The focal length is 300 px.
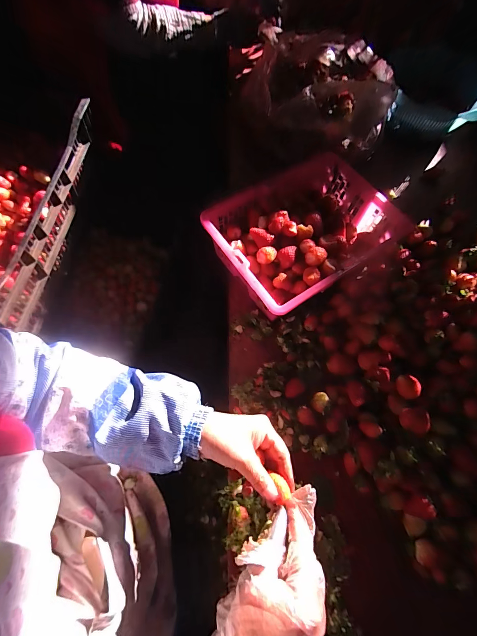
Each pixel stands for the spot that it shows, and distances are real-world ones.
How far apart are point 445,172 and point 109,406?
811mm

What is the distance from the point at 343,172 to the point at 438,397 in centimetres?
41.5

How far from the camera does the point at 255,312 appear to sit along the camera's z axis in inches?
18.89

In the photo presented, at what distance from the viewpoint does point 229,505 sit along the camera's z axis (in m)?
0.369

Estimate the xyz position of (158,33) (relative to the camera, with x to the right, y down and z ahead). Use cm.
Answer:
(-17.5, -62.6, 65.1)

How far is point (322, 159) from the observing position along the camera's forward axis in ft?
1.777

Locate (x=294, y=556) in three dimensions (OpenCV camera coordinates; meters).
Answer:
(0.047, 0.201, 0.249)

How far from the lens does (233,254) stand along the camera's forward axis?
1.408 feet

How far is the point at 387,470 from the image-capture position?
35.7 cm

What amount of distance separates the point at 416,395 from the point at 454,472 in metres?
0.101

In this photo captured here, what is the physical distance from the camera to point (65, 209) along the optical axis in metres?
0.619

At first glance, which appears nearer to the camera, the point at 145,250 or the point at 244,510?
the point at 244,510

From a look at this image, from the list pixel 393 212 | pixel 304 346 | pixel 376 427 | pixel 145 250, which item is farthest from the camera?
pixel 145 250

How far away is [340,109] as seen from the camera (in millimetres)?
614

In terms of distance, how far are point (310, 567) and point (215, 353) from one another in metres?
0.559

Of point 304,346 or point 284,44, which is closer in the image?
point 304,346

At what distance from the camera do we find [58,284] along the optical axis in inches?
29.07

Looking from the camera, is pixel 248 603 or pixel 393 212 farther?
pixel 393 212

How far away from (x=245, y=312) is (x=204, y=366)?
348mm

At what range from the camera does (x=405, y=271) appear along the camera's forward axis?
20.58 inches

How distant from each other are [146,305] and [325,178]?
51.5 cm

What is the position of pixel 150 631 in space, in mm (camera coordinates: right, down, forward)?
(-125, 446, 421)

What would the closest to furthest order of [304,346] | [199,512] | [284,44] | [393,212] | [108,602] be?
[108,602], [304,346], [393,212], [199,512], [284,44]
